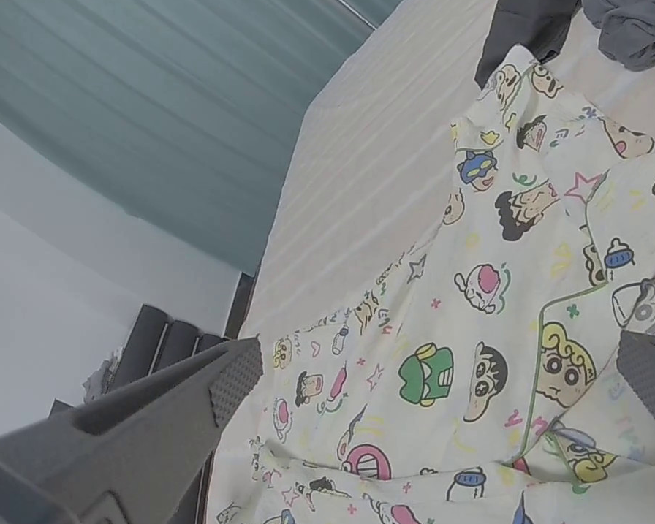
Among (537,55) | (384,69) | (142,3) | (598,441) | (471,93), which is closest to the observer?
(598,441)

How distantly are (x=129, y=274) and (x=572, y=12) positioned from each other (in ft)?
7.430

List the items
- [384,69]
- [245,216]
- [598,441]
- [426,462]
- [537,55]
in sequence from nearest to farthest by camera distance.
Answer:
1. [598,441]
2. [426,462]
3. [537,55]
4. [384,69]
5. [245,216]

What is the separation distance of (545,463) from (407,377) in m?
0.132

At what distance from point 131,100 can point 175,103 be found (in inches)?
9.07

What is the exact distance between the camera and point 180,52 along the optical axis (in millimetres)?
1500

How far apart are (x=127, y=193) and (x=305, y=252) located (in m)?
1.842

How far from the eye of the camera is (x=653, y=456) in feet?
0.439

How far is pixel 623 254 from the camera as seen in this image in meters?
0.171

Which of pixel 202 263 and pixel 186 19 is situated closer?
pixel 186 19

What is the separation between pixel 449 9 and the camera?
0.617 metres

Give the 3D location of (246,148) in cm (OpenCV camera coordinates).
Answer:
(-41.8, -54.3, 186.2)

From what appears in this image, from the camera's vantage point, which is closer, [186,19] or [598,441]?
[598,441]

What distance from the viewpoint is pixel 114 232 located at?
2.110 meters

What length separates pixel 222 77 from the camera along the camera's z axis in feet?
5.154

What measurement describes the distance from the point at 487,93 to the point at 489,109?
2.4 cm

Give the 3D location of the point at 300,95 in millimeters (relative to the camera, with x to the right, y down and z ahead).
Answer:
(-142, -722, 1591)

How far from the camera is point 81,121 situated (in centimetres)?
177.7

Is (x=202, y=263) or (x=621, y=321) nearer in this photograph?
(x=621, y=321)

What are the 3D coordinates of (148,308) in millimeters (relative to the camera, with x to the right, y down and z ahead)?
(-954, 275, 2048)

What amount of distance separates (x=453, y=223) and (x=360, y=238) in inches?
8.16

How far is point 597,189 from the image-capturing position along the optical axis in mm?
193

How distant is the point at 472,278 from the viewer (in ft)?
0.955
